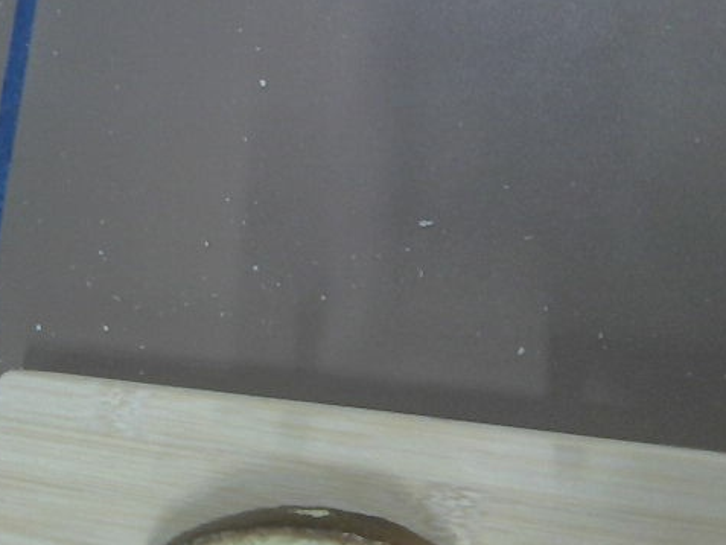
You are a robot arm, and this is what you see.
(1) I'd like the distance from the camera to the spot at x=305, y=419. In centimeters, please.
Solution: 22.5 centimeters
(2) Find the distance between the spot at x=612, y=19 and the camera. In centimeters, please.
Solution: 23.1 centimeters
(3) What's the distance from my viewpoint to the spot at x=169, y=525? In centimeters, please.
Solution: 23.0 centimeters
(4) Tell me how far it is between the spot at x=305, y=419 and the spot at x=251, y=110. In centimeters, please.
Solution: 11.3 centimeters
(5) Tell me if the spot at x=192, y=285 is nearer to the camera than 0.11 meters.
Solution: no
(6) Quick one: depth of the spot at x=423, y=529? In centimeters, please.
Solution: 21.3 centimeters
